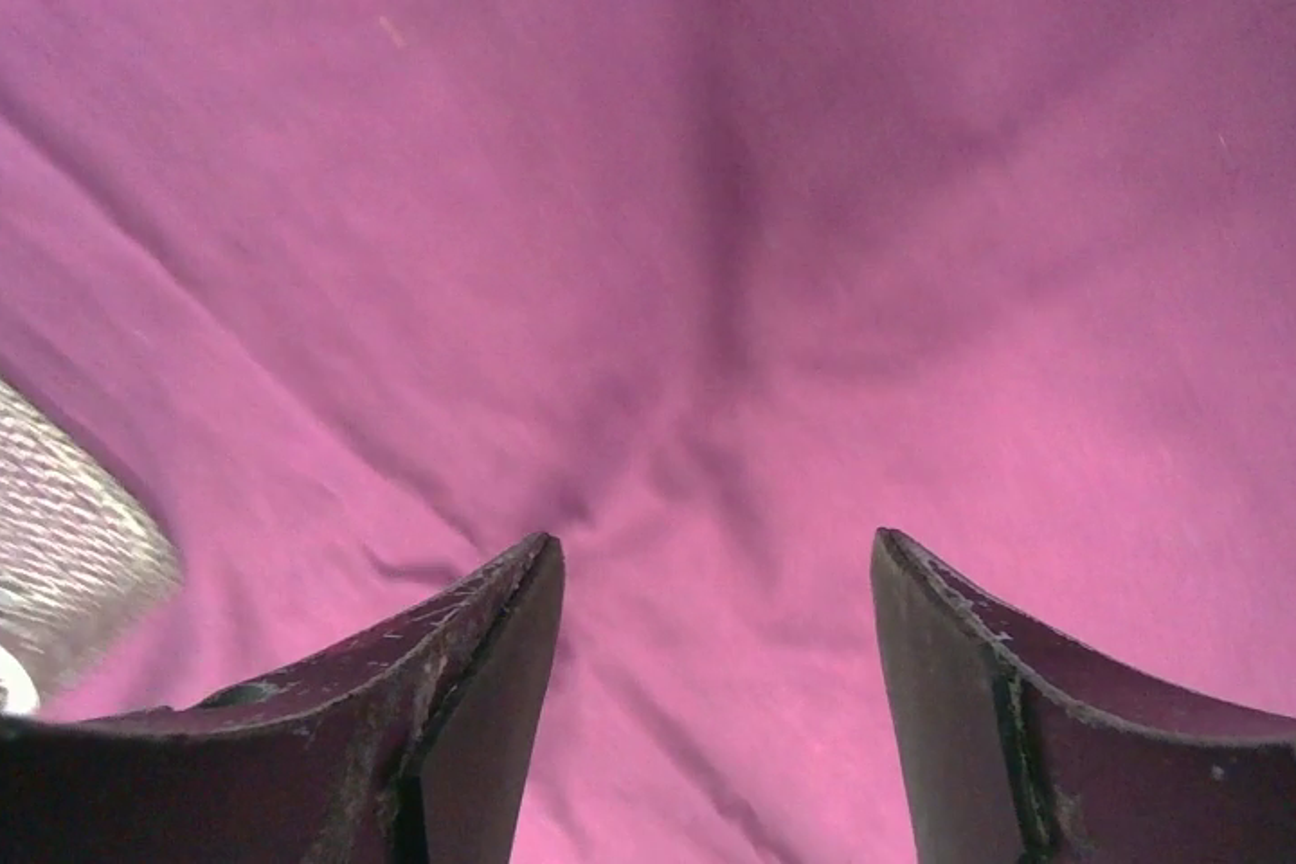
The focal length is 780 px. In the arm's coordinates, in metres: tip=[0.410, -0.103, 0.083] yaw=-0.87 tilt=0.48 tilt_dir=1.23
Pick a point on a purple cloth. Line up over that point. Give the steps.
Purple cloth: pixel (701, 287)
Going straight down, the gripper lands at: (780, 415)
Error right in the picture ≈ -0.020 m
Error up in the picture ≈ 0.032 m
Picture right, in the arm's axes = (cos(yaw), sin(yaw)) = (cos(-0.87), sin(-0.87)) = (0.645, -0.764)
Picture up, in the arm's axes = (-sin(yaw), cos(yaw)) = (0.764, 0.645)
Move = error right × picture right + error up × picture up = -0.020 × (0.645, -0.764) + 0.032 × (0.764, 0.645) = (0.012, 0.036) m
Target = tip + move = (0.410, -0.103) + (0.012, 0.036) = (0.422, -0.067) m
Distance to move = √(0.012² + 0.036²) = 0.038 m
Lined up before moving (within 0.02 m)? 0.038 ≥ 0.02, so no
